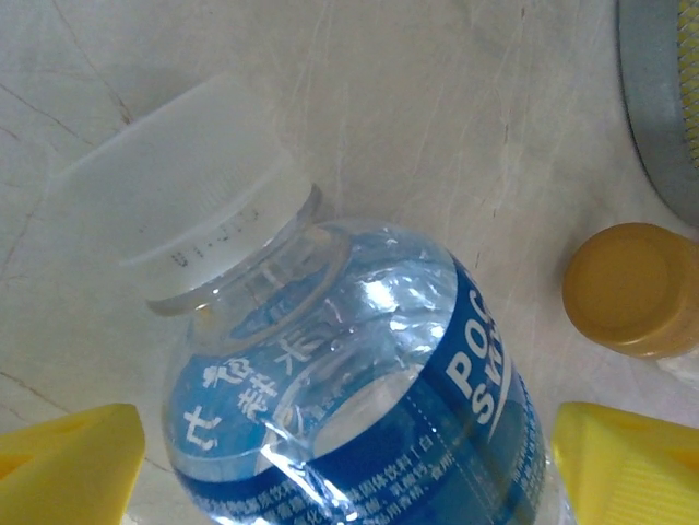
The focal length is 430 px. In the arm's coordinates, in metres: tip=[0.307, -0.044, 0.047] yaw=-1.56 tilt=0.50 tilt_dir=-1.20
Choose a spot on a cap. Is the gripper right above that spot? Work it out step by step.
Cap: pixel (190, 190)
Where the gripper would land: (297, 365)
Error right in the picture ≈ -0.023 m
Error up in the picture ≈ 0.049 m
Picture right, in the arm's axes = (cos(yaw), sin(yaw)) = (cos(-1.56), sin(-1.56)) = (0.011, -1.000)
Picture up, in the arm's axes = (-sin(yaw), cos(yaw)) = (1.000, 0.011)
Move = error right × picture right + error up × picture up = -0.023 × (0.011, -1.000) + 0.049 × (1.000, 0.011) = (0.049, 0.024) m
Goal = tip + move = (0.307, -0.044) + (0.049, 0.024) = (0.356, -0.020) m
Length of the move = √(0.049² + 0.024²) = 0.055 m
Lined up (within 0.02 m)? 0.055 ≥ 0.02, so no
